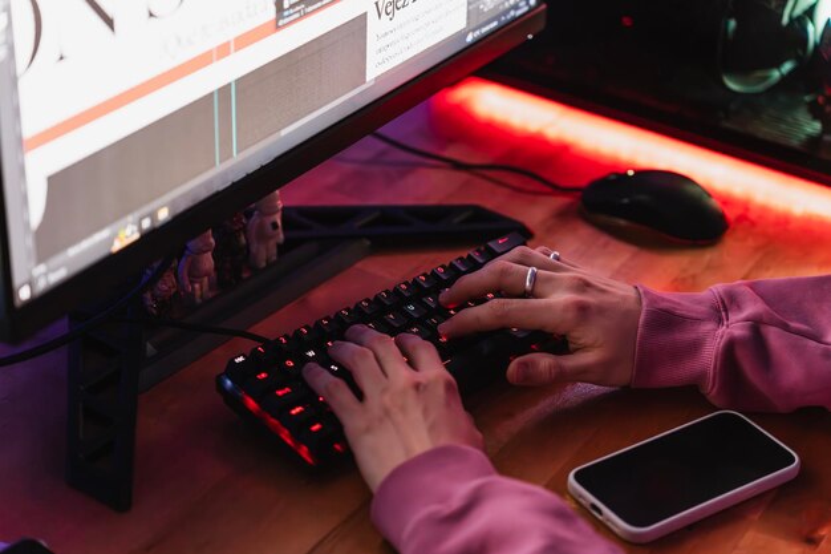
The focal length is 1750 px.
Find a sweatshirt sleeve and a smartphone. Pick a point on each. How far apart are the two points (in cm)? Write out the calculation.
Sweatshirt sleeve: pixel (741, 344), depth ≈ 124.2 cm
Smartphone: pixel (682, 474), depth ≈ 116.3 cm
Difference across the image ≈ 9.9 cm
Depth difference = 124.2 - 116.3 = 7.9 cm
Total distance = √(difference across the image² + depth difference²) = √(9.9² + 7.9²) = 12.7 cm
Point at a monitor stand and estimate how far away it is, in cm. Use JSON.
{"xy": [242, 304], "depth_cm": 131.5}
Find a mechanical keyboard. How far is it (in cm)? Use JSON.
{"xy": [389, 315], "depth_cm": 125.7}
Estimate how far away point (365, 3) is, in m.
1.24
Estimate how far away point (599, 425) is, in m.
1.23
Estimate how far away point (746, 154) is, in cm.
159.7
